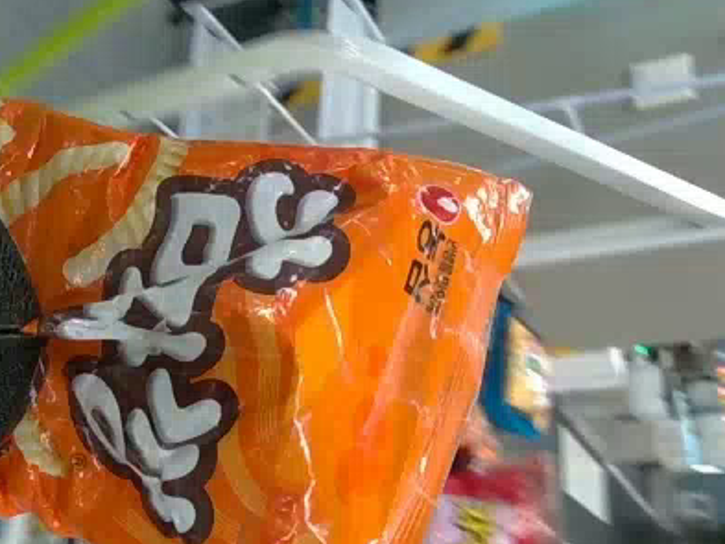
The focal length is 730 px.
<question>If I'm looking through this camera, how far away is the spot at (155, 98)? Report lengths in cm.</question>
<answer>around 39.0 cm</answer>
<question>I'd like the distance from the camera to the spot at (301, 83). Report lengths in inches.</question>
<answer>around 91.1 in</answer>
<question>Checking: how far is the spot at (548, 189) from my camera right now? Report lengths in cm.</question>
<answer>around 176.6 cm</answer>
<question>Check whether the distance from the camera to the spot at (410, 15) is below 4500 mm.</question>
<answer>yes</answer>
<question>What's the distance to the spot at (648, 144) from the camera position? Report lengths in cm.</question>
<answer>around 169.1 cm</answer>
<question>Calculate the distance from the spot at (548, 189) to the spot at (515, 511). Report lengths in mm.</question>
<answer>around 1418 mm</answer>
